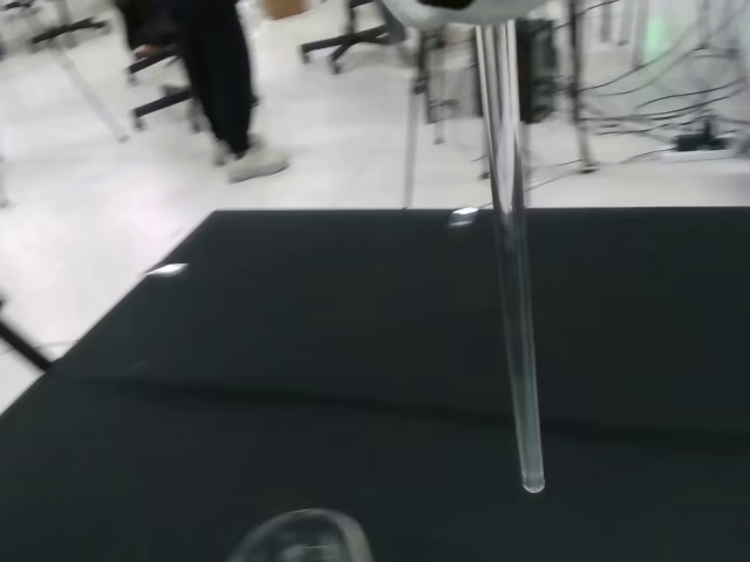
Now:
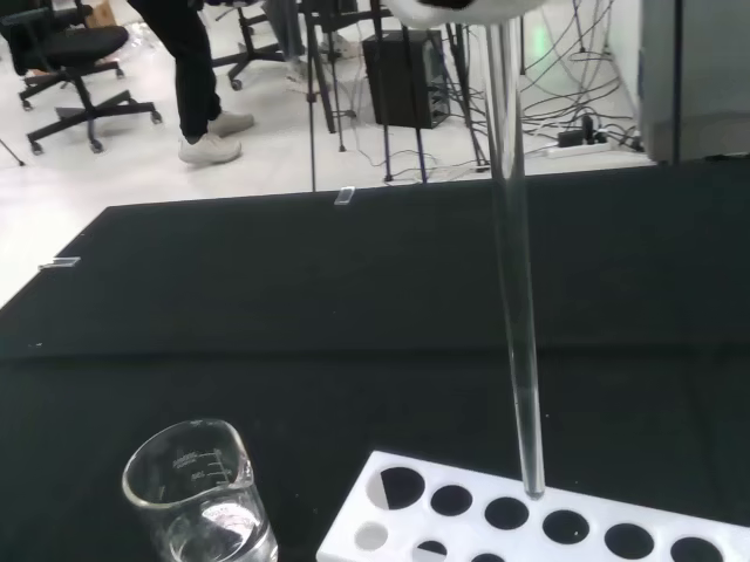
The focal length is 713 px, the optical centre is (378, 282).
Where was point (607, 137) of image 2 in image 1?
[727, 144]
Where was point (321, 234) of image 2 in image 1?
[437, 261]
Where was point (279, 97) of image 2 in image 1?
[379, 84]
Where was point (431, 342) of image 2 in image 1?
[568, 410]
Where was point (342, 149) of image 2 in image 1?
[438, 141]
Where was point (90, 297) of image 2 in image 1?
[194, 313]
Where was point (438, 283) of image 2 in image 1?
[573, 335]
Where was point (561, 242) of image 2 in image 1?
[721, 297]
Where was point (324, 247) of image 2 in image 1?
[440, 277]
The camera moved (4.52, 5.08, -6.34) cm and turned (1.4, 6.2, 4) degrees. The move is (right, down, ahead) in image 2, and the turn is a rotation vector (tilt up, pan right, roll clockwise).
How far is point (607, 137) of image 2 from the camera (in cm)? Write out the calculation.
In image 1: (727, 144)
Lens distortion: small
Without the rotation = (727, 144) rotated by (-1.4, -6.2, -4) degrees = (625, 147)
Disparity in x = 625 − 607 = 18 px
Pixels from centre = 625 − 378 = 247 px
Depth = (focal length × move right − pixels from centre × move ahead) / disparity = (713 × 4.52 − 247 × (-6.34)) / 18 = (3222.76 − (-1565.98)) / 18 = 4788.74 / 18 = 266.0 cm
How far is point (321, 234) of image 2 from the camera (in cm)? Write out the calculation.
In image 1: (437, 261)
Lens distortion: small
Without the rotation = (437, 261) rotated by (-1.4, -6.2, -4) degrees = (359, 277)
Disparity in y = 277 − 234 = 43 px
Pixels from centre = 277 − 282 = -5 px
Depth = (focal length × move down − pixels from centre × move ahead) / disparity = (713 × 5.08 − (-5) × (-6.34)) / 43 = (3622.04 − 31.7) / 43 = 3590.34 / 43 = 83.5 cm
